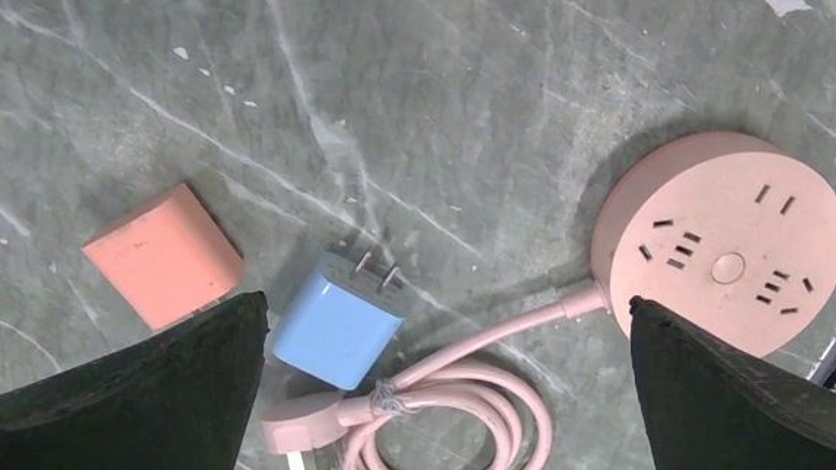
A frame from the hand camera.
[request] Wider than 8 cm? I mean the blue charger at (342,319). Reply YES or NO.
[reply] NO
